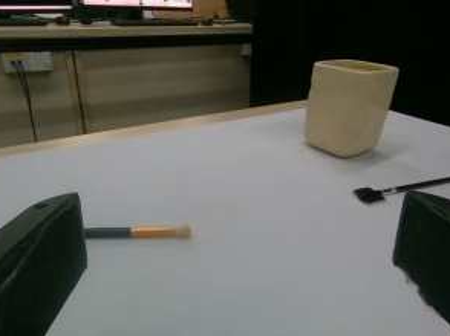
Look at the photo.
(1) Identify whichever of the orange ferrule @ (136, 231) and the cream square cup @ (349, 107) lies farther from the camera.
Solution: The cream square cup.
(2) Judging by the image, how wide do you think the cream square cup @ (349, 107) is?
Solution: Approx. 10.1 centimeters.
